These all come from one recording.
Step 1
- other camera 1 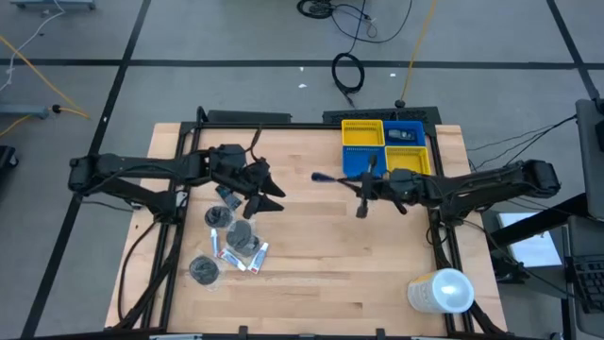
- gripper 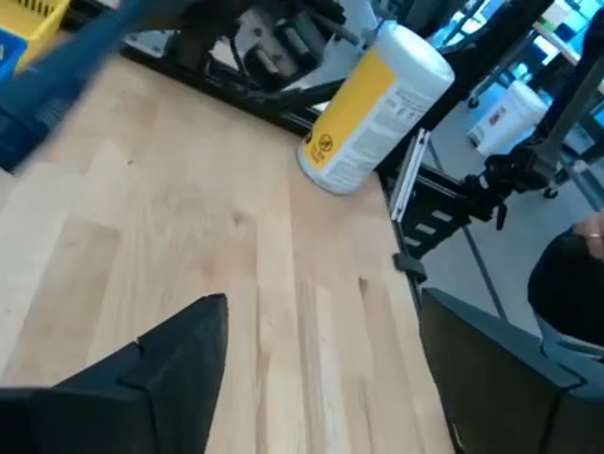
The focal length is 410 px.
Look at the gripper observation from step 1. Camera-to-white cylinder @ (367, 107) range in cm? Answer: 50.8 centimetres
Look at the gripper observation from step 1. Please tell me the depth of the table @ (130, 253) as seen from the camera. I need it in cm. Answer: 36.0 centimetres
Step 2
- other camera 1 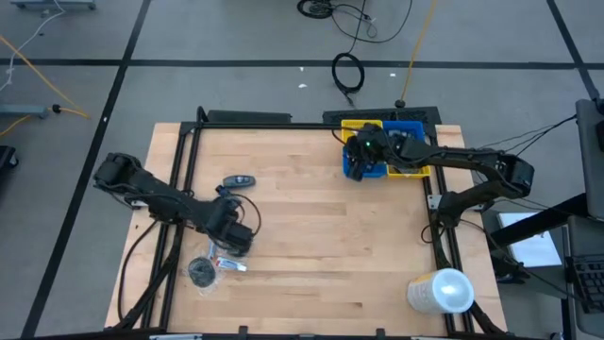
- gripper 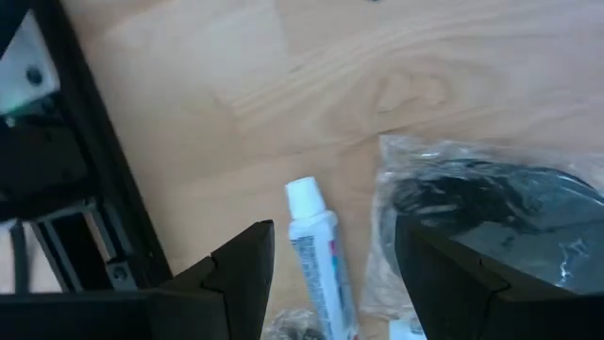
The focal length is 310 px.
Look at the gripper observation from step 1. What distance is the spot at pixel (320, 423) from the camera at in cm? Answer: 35.9 centimetres
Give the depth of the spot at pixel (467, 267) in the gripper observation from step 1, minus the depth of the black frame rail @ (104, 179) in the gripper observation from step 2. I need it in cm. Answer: 226.5 centimetres
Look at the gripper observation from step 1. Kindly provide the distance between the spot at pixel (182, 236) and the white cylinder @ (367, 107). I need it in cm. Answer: 27.6 centimetres
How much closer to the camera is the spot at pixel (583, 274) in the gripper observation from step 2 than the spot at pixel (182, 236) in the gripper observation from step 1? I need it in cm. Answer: 27.4 centimetres
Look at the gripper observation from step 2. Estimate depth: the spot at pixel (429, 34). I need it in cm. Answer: 13.0 centimetres
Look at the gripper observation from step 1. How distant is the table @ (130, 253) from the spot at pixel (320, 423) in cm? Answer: 22.7 centimetres
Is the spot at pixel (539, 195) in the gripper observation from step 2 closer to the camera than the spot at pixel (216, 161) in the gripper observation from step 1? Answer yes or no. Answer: yes
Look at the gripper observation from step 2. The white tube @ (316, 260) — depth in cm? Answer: 15.2 centimetres
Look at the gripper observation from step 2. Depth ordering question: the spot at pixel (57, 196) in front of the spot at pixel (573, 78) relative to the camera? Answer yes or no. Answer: no
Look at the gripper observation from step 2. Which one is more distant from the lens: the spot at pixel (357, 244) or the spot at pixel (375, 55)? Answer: the spot at pixel (357, 244)
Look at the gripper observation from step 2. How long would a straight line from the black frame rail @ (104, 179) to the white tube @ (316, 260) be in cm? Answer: 13.1 centimetres
